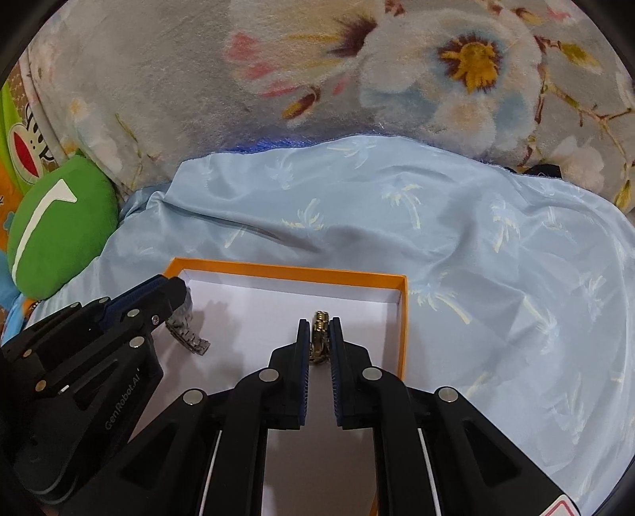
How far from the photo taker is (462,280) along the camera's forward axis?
164mm

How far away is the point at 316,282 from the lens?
17.7 cm

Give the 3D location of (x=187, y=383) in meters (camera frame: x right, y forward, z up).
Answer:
(-0.099, 0.150, -0.088)

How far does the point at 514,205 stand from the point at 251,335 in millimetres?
253

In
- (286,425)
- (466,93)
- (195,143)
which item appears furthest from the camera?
(195,143)

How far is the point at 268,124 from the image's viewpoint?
261 millimetres

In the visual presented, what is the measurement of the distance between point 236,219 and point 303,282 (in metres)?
0.111

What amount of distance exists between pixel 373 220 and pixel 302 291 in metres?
0.082

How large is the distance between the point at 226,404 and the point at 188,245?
238mm

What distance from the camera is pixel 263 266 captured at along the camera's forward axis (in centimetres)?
18.0

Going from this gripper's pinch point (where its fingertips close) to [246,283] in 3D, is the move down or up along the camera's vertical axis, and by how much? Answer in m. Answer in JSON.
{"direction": "up", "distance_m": 0.023}

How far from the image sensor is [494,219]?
165 millimetres

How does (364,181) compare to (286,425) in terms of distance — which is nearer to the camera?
(286,425)

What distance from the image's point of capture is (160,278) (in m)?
0.135

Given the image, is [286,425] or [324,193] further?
[324,193]

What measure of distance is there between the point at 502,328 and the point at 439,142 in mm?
212

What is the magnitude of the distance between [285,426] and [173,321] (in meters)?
0.152

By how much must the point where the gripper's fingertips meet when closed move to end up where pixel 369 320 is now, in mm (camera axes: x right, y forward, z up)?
(34, 38, -1)

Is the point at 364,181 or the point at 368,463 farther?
the point at 364,181

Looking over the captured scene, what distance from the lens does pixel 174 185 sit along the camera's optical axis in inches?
10.93

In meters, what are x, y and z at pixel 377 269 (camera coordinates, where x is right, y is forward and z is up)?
(0.047, 0.197, -0.002)

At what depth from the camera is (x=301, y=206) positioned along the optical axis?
22.1 centimetres

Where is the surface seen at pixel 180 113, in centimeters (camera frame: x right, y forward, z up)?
(-18.8, 24.6, 20.7)

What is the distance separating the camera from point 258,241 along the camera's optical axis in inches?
9.15

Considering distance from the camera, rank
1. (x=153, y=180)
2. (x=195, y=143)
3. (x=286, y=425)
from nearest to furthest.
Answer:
(x=286, y=425) → (x=195, y=143) → (x=153, y=180)

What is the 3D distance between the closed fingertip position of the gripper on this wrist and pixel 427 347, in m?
0.075

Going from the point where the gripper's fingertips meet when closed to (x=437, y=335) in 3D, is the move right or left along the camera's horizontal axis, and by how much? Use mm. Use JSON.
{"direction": "right", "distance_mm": 80}
